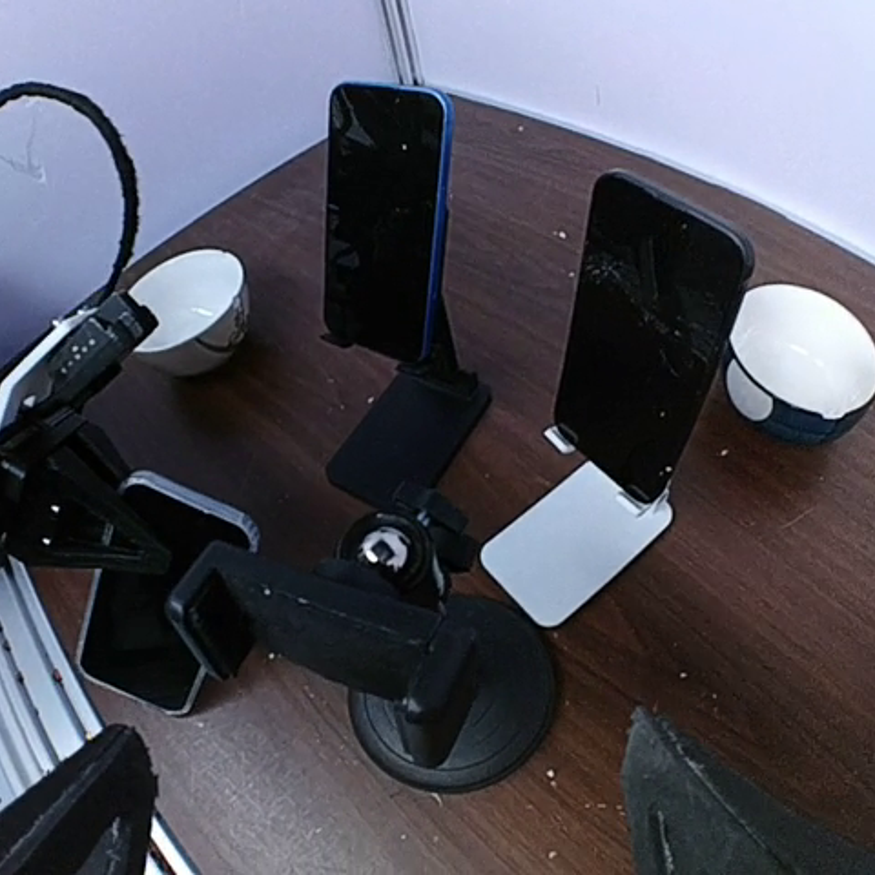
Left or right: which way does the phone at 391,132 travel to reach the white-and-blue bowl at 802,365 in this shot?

Right

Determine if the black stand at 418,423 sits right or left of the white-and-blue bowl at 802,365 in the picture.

Left

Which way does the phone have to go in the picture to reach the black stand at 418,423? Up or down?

Down

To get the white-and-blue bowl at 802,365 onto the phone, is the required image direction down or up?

Up

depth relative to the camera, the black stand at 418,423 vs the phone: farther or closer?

Farther

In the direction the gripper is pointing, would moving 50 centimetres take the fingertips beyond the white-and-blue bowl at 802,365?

Yes

